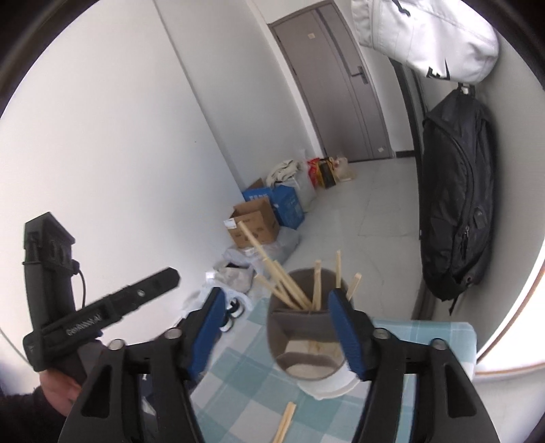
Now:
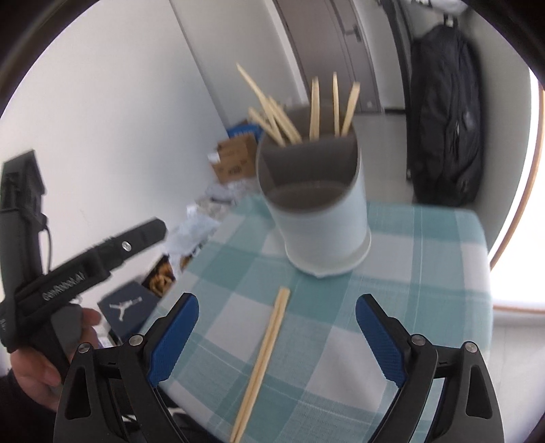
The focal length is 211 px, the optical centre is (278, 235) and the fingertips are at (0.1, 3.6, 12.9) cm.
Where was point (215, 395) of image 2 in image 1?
out of view
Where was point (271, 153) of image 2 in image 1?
[280, 315]
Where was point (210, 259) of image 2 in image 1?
[231, 367]
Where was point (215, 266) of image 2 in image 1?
[236, 374]
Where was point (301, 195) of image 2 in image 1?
[304, 358]
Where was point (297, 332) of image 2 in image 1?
[299, 436]
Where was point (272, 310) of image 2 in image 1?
[281, 419]
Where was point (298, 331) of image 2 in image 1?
[300, 435]
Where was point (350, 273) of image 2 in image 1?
[342, 396]
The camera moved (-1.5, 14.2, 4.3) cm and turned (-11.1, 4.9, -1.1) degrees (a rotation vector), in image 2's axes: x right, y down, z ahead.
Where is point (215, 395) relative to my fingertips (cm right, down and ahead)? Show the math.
In image 1: out of view, so can't triangulate
Depth by eye ≈ 17.0 cm
Right of the camera ≈ -6.8 cm
Down from the camera ≈ 17.1 cm
Offset = (right, down, depth) - fingertips = (-6.8, 17.1, 17.0) - (0.1, 3.6, 12.9) = (-6.9, 13.5, 4.1) cm
Is that point where the fingertips would close? no
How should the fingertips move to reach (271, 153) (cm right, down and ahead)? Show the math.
In image 1: (280, 315)
Lens distortion: too large to triangulate
Depth by eye ≈ 21.9 cm
Right of the camera ≈ -0.8 cm
Down from the camera ≈ -9.1 cm
Offset = (right, down, depth) - fingertips = (-0.8, -9.1, 21.9) - (0.1, 3.6, 12.9) = (-0.9, -12.7, 9.0) cm
Is that point where the fingertips would close? no
